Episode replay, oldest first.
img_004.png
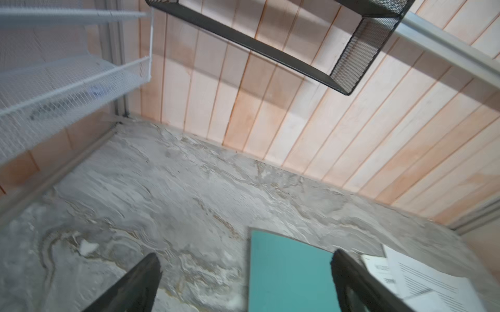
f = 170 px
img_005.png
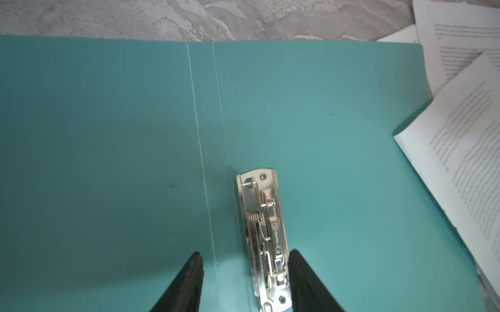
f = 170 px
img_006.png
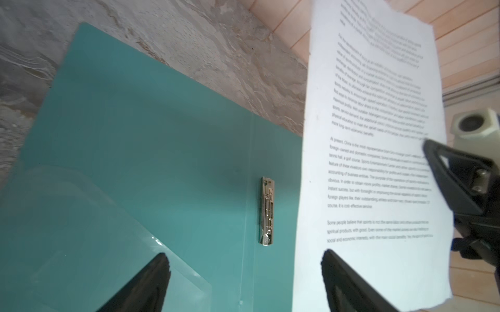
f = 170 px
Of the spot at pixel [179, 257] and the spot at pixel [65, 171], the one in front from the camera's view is the spot at pixel [65, 171].
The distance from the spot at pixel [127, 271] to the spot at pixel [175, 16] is 31.0 cm.
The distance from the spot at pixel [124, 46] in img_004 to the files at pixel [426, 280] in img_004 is 86.2 cm.
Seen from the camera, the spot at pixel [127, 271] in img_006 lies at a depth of 16.6 cm.
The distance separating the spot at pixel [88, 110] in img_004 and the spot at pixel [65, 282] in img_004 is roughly 20.7 cm.
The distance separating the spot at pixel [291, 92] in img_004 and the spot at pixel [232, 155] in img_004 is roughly 21.3 cm.
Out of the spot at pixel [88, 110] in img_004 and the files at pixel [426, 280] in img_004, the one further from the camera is the files at pixel [426, 280] in img_004.
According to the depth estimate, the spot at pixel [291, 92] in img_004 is 43.9 cm from the camera.
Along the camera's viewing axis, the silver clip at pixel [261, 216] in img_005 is 11.4 cm out.
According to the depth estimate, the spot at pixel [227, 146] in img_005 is 13.5 cm from the camera.
